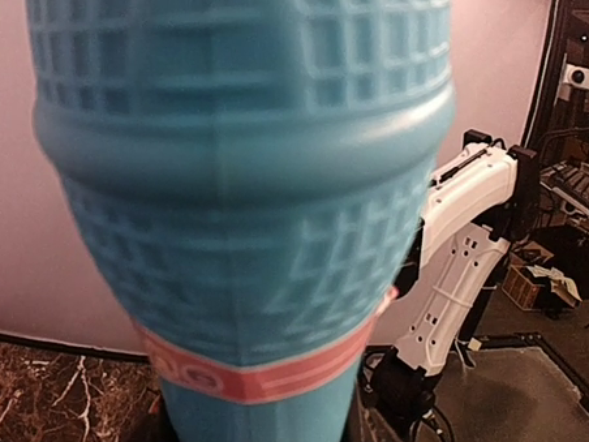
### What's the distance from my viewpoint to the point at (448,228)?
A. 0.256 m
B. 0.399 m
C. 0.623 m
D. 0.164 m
B

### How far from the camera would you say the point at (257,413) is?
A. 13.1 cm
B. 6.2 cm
B

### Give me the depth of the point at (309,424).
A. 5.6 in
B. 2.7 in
B

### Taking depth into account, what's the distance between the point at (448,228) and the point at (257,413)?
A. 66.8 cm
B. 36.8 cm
B

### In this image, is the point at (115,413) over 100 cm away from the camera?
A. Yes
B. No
B

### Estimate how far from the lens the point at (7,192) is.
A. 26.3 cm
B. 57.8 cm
B

